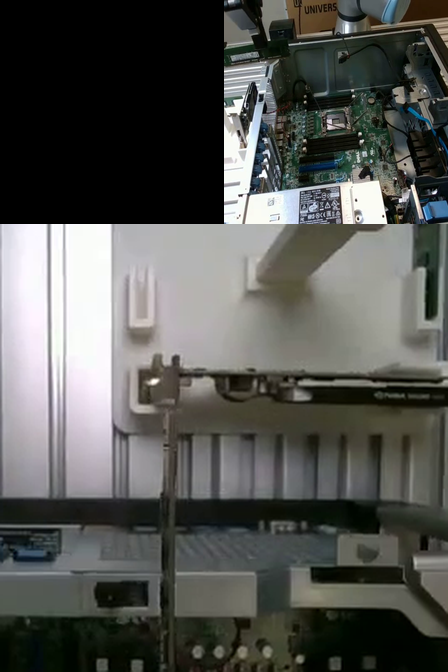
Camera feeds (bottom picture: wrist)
In this image, the depth of pixel column 100, row 605 is roughly 23 centimeters.
From the viewpoint, pixel column 322, row 291 is farther than pixel column 280, row 563 by approximately 15 centimeters.
Pixel column 60, row 303 is at a depth of 40 centimeters.
